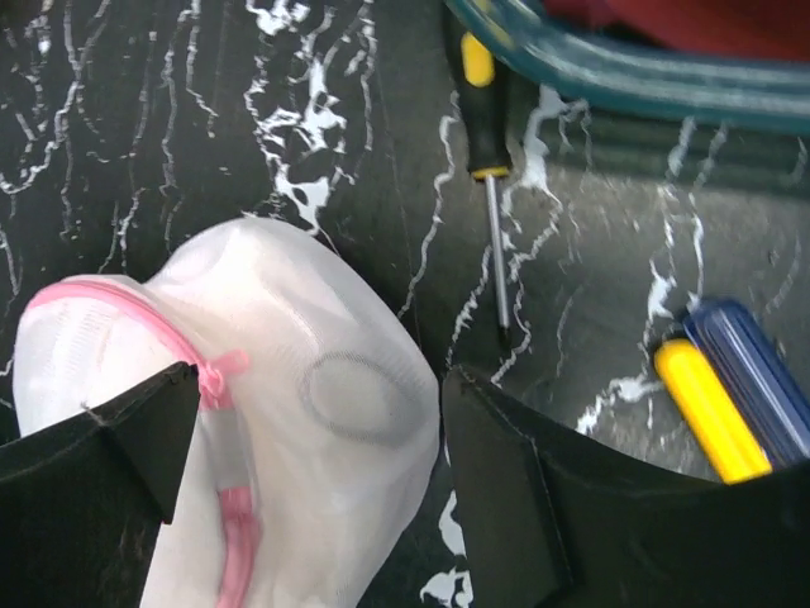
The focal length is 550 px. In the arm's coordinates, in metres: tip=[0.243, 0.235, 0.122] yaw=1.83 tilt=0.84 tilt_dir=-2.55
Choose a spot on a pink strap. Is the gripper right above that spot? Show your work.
Pink strap: pixel (118, 297)
Going straight down, the gripper lands at: (371, 345)
Offset right in the image ≈ -0.083 m
Offset up in the image ≈ 0.018 m
Image right, in the arm's axes = (cos(yaw), sin(yaw)) = (cos(1.83), sin(1.83)) = (-0.256, 0.967)
Image up, in the arm's axes = (-sin(yaw), cos(yaw)) = (-0.967, -0.256)
Move = offset right · image right + offset up · image up = -0.083 · (-0.256, 0.967) + 0.018 · (-0.967, -0.256) = (0.004, -0.085) m
New position = tip + move = (0.243, 0.235) + (0.004, -0.085) = (0.247, 0.150) m
Distance to move = √(0.004² + (-0.085)²) = 0.085 m
Lined up (within 0.02 m)? 0.085 ≥ 0.02, so no
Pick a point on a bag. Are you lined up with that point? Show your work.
Bag: pixel (311, 452)
Going straight down, the gripper lands at: (371, 345)
Offset right in the image ≈ -0.013 m
Offset up in the image ≈ -0.033 m
Image right, in the arm's axes = (cos(yaw), sin(yaw)) = (cos(1.83), sin(1.83)) = (-0.256, 0.967)
Image up, in the arm's axes = (-sin(yaw), cos(yaw)) = (-0.967, -0.256)
Move = offset right · image right + offset up · image up = -0.013 · (-0.256, 0.967) + (-0.033) · (-0.967, -0.256) = (0.035, -0.004) m
New position = tip + move = (0.243, 0.235) + (0.035, -0.004) = (0.278, 0.231) m
Distance to move = √(0.035² + (-0.004)²) = 0.035 m
Lined up (within 0.02 m)? 0.035 ≥ 0.02, so no
